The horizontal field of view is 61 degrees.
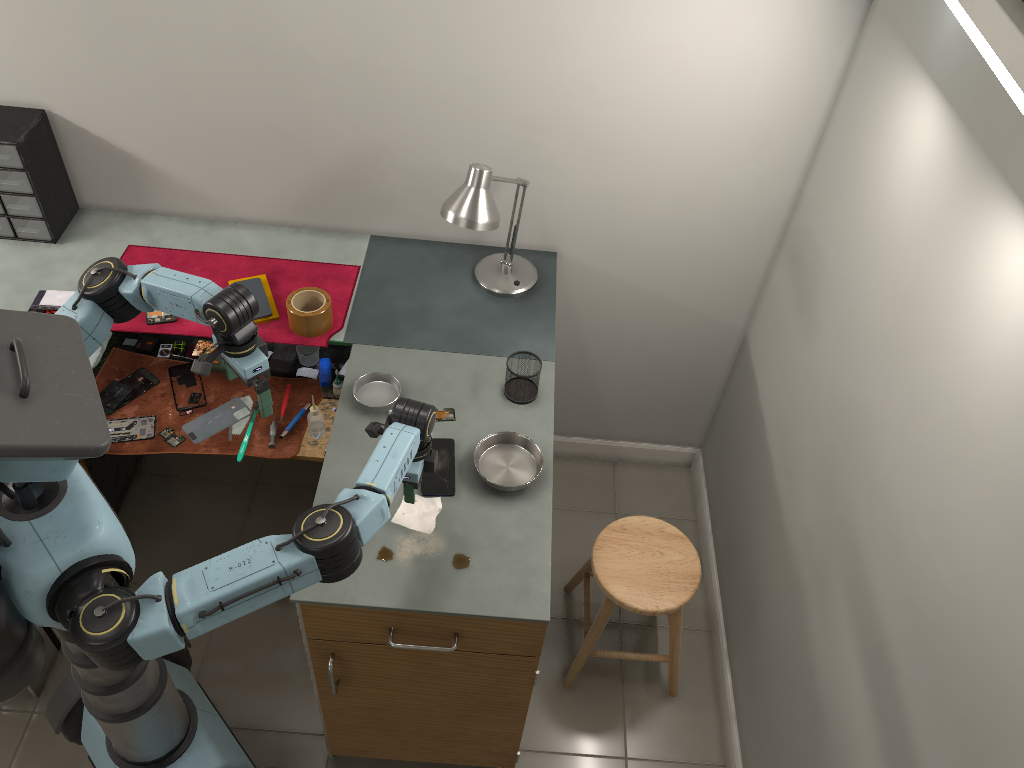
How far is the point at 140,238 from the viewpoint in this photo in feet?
7.552

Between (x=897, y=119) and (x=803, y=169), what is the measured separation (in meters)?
0.483

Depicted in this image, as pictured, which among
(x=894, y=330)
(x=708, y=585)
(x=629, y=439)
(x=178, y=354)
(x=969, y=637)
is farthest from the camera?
(x=629, y=439)

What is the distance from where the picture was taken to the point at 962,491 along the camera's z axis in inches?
53.24

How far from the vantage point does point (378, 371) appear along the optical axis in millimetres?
2042

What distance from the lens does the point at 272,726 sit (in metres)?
2.346

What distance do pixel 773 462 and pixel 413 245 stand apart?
1126mm

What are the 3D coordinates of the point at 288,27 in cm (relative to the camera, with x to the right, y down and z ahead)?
(-51.2, -81.7, 197.2)

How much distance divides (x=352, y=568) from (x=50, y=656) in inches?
61.00

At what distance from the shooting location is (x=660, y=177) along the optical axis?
2216mm

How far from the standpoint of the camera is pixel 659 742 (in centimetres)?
239.9

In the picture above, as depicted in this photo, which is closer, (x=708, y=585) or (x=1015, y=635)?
(x=1015, y=635)

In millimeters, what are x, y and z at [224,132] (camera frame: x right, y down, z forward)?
(-728, -637, 2180)

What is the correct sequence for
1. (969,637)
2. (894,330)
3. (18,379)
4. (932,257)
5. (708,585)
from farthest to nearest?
(708,585) → (894,330) → (932,257) → (969,637) → (18,379)

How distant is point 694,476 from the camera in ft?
9.864

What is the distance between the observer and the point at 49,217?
2214 mm

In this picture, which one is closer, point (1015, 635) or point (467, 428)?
point (1015, 635)

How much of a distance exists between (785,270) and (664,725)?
130.9cm

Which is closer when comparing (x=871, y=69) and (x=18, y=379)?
(x=18, y=379)

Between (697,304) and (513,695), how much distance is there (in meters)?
1.237

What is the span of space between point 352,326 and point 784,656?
4.306 ft

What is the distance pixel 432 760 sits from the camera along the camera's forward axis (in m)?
2.223

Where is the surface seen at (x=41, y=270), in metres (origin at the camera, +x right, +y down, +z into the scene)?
(-1.195, -0.288, 2.187)
